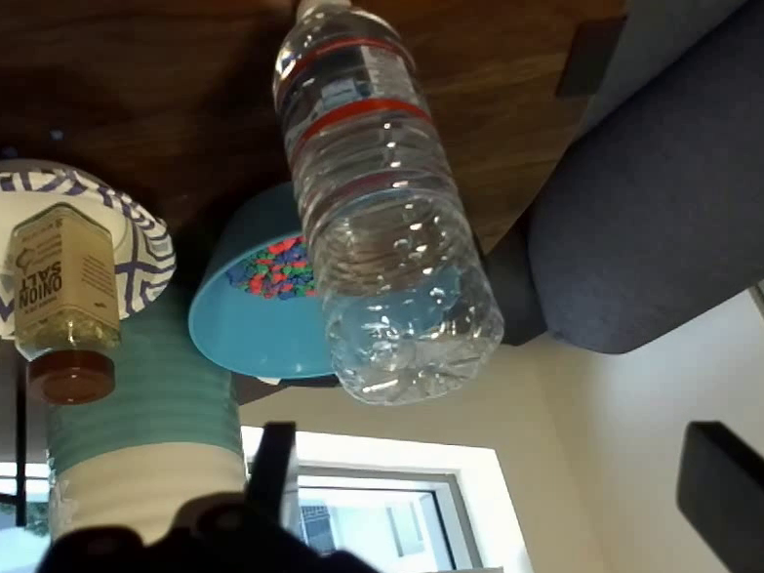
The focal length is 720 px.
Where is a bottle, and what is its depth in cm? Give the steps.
Position in the image: (60, 242)
Endpoints: (15, 306), (117, 301)
Size in the image = sqrt((117 - 15)**2 + (306 - 301)**2) = 102 px
True size ~ 5.3 cm
Depth = focal length * true size / size in the image = 720 * 5.3 / 102 = 37.4 cm
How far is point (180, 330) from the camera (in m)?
0.453
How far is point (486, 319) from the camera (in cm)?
24.3
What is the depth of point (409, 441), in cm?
128.0
